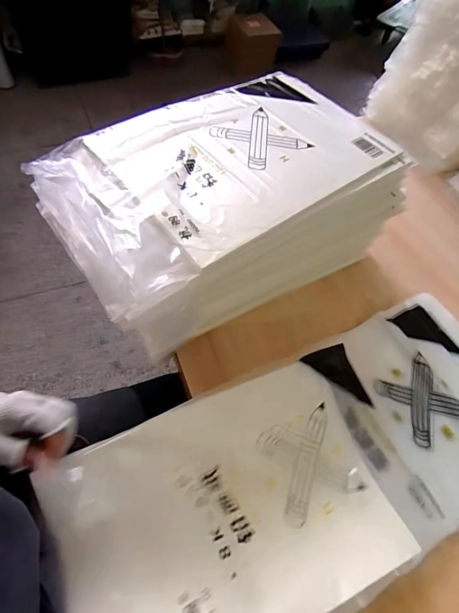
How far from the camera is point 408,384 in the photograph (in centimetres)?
55.7

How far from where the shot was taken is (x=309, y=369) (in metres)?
0.501

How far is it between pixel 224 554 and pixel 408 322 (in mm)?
443

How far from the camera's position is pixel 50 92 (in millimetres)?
2158

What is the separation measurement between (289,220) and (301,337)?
22.3 centimetres

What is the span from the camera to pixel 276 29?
7.028 ft

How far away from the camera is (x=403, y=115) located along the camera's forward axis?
0.860 meters

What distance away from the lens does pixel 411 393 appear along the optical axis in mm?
551

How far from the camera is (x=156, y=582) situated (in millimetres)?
375

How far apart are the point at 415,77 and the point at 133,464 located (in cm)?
93.2

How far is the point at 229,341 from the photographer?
594mm

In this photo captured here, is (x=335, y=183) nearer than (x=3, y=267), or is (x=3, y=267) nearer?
(x=335, y=183)

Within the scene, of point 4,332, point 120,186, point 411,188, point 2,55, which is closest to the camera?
point 120,186

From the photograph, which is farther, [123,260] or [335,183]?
[335,183]

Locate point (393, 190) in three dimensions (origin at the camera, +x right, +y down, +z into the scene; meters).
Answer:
(0.247, -0.175, 0.559)

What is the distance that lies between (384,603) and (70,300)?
1.402 metres

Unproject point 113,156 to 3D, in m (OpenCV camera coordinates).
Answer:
(-0.148, -0.190, 0.472)

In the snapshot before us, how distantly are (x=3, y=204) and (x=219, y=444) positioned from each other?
1656mm

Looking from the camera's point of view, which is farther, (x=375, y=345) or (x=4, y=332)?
(x=4, y=332)

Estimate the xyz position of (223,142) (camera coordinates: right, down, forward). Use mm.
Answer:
(-8, -224, 508)

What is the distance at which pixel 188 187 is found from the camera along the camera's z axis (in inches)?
17.88

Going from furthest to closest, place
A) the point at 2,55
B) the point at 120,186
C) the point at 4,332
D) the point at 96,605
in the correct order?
the point at 2,55
the point at 4,332
the point at 120,186
the point at 96,605

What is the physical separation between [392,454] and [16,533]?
444 millimetres
